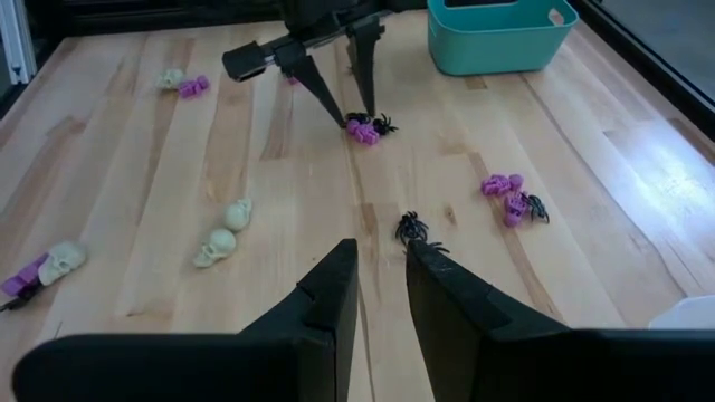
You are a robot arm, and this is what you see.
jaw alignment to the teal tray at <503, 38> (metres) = right by 0.144, up by 0.080
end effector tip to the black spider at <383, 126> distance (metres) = 0.271
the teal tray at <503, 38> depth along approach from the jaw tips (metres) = 0.321
